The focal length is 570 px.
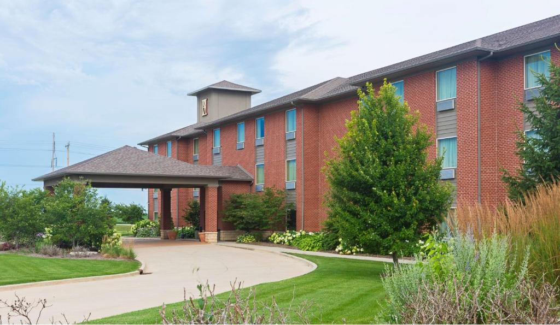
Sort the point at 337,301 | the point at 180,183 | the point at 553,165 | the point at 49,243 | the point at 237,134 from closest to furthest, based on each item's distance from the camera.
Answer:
the point at 337,301, the point at 553,165, the point at 49,243, the point at 180,183, the point at 237,134

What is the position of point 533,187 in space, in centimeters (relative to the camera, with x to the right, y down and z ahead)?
(653, 63, 1477)

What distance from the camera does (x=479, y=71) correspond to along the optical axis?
22078 mm

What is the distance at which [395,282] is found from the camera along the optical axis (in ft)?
24.4

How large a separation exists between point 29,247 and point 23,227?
996 millimetres

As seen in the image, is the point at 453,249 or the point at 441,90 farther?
the point at 441,90

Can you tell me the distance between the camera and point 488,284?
6.86 meters

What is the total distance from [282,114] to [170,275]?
1810cm

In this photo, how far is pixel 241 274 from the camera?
1761cm

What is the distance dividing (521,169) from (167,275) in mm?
10847

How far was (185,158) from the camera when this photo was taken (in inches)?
1898

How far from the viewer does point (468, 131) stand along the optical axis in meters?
22.4

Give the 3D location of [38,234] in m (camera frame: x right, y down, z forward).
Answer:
(-11.24, 3.36, 26.69)

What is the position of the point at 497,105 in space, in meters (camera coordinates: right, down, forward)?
(8.52, -2.24, 22.41)

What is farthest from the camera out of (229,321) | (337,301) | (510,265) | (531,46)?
(531,46)

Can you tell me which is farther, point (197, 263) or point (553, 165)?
point (197, 263)

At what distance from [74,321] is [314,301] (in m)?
4.46

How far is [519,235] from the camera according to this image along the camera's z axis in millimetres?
7762

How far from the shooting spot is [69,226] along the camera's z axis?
24578 millimetres

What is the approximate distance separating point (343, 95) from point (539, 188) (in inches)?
848

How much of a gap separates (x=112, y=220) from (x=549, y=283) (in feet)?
69.3

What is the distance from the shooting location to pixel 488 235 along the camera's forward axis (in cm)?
833

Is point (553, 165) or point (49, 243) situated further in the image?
point (49, 243)
